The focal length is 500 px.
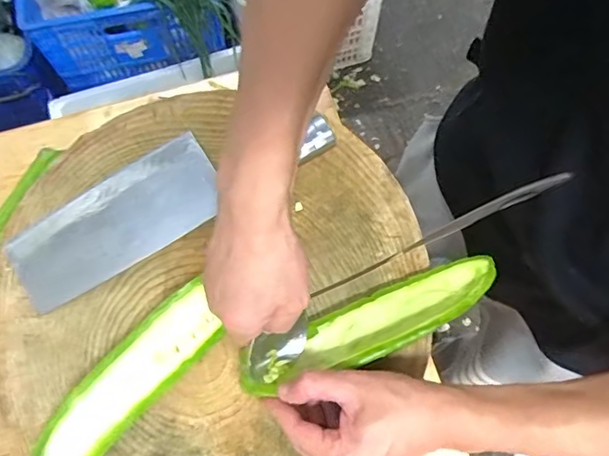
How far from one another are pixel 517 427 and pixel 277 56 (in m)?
0.29

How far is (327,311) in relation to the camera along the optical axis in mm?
451

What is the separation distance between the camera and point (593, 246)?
377 mm

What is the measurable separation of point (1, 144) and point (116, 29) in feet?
2.35

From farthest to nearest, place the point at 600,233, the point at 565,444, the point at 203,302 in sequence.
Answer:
1. the point at 203,302
2. the point at 600,233
3. the point at 565,444

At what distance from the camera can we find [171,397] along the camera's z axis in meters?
0.44

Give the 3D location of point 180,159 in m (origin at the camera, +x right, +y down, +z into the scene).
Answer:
(-0.122, -0.067, 0.491)

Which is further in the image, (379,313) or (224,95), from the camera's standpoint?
(224,95)

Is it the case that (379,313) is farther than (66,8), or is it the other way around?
(66,8)

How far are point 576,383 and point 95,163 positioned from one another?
0.47 meters

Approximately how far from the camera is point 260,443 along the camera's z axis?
16.77 inches

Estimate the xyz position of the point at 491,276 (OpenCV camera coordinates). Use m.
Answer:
(0.164, 0.042, 0.437)

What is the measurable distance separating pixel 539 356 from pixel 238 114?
0.48 meters

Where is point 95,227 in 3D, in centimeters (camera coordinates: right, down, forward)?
(-20.0, 0.0, 47.7)

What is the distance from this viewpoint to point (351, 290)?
473 millimetres

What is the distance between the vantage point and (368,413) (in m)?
0.36

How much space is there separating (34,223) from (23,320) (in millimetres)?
93

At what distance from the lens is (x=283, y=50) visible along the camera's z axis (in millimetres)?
283

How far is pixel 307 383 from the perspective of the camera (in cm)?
38.3

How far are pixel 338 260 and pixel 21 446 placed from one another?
317 millimetres

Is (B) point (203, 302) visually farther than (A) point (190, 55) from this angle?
No

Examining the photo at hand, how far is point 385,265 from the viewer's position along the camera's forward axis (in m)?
0.47

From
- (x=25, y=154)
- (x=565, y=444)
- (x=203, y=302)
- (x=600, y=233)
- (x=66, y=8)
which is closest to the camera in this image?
(x=565, y=444)
